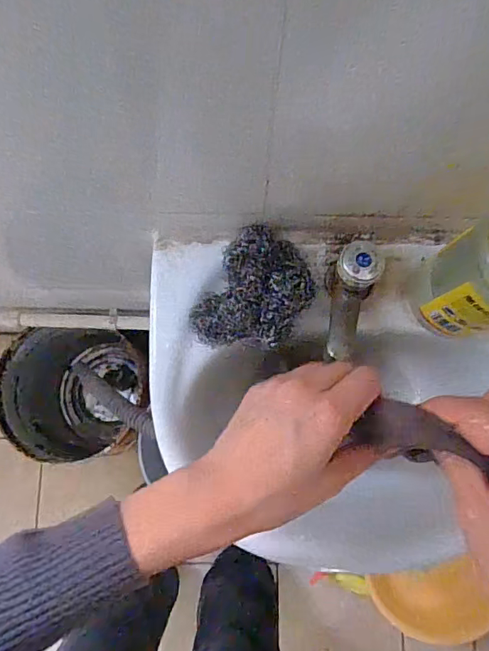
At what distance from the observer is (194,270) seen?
0.491m

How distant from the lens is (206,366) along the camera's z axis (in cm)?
48.6

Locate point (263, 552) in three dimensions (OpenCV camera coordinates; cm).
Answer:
(1.9, 22.8, 47.9)

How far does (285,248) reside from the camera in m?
0.470

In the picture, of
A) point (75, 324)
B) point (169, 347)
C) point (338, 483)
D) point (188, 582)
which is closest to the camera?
point (338, 483)

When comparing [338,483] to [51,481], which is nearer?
[338,483]

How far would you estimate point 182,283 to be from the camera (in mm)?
489

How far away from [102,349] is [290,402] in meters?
1.072

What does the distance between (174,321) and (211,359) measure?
0.177 feet

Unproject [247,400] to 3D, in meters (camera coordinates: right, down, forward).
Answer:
(0.002, 0.047, 0.298)

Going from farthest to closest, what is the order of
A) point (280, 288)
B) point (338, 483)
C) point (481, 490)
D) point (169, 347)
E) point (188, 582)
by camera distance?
point (188, 582)
point (169, 347)
point (280, 288)
point (338, 483)
point (481, 490)

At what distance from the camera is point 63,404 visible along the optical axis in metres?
1.203

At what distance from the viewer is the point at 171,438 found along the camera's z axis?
1.591 ft

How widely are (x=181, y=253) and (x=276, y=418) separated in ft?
0.894

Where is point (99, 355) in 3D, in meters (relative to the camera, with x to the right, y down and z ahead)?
(-0.382, 0.078, 1.260)

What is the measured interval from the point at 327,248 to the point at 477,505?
0.305 meters

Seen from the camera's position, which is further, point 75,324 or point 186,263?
point 75,324

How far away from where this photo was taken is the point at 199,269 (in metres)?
0.492

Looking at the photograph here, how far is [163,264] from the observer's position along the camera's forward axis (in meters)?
0.490

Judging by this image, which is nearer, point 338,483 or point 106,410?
point 338,483

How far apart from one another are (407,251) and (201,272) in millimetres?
211

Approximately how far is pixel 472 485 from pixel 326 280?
0.914 feet

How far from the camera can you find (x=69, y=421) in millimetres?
1211
